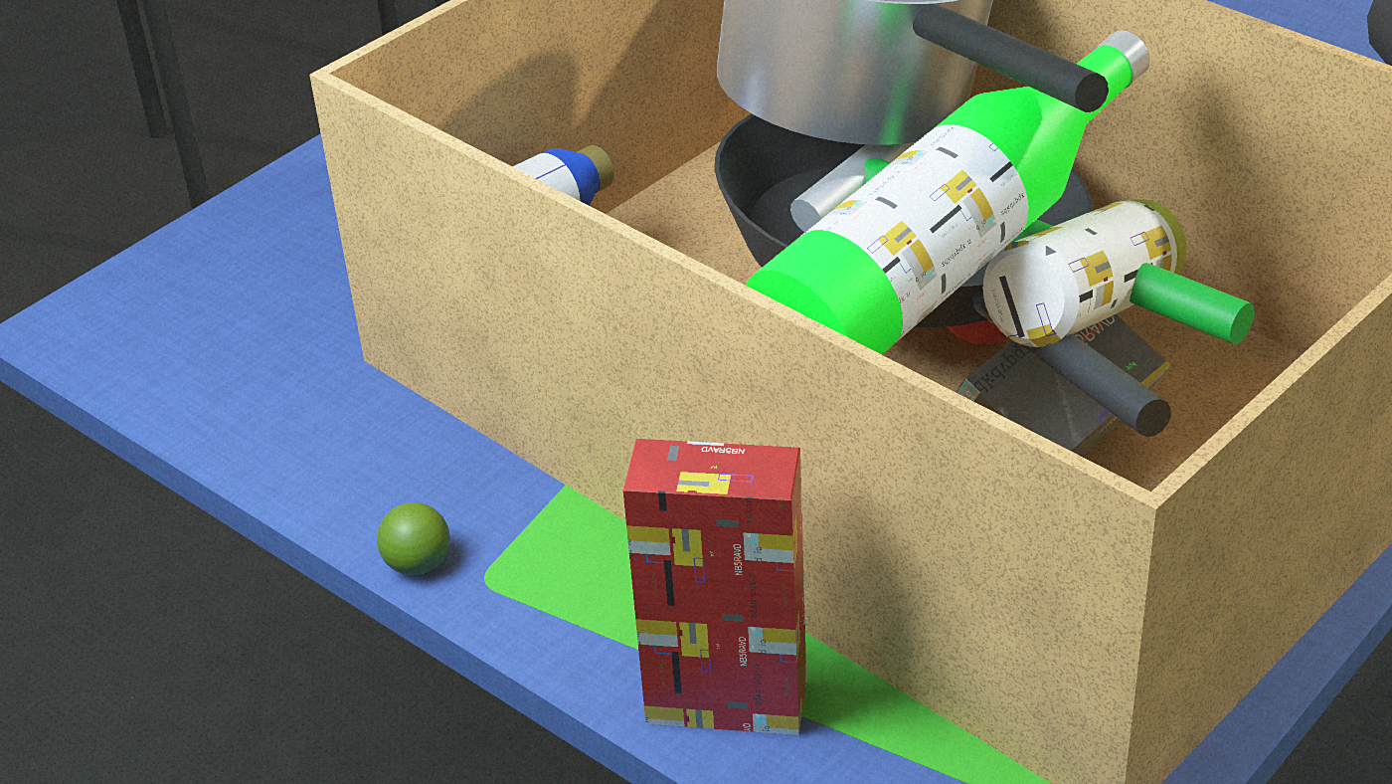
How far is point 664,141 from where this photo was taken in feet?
5.121

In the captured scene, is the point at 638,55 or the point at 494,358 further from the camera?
the point at 638,55

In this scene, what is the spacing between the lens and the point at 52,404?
4.727 ft

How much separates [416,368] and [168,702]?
1.121m

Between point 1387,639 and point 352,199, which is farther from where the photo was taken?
point 1387,639

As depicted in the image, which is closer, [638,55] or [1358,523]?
[1358,523]

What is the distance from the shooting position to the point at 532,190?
118.6 centimetres

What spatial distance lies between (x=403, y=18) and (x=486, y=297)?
233.8 centimetres

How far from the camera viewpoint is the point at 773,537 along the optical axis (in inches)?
42.02

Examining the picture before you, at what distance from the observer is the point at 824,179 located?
134.4 cm

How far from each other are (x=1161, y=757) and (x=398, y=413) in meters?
0.544

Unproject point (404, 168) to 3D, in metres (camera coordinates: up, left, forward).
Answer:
(0.132, 0.172, 1.270)

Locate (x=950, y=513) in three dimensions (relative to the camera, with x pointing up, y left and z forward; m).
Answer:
(-0.060, -0.126, 1.069)

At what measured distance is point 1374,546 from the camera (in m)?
1.228

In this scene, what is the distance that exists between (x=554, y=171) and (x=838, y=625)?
0.375m

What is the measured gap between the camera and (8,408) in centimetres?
278.6

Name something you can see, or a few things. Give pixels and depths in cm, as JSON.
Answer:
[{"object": "ball", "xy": [413, 538], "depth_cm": 124.2}, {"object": "box", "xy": [718, 583], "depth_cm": 109.3}]

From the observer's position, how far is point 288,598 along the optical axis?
2.487m
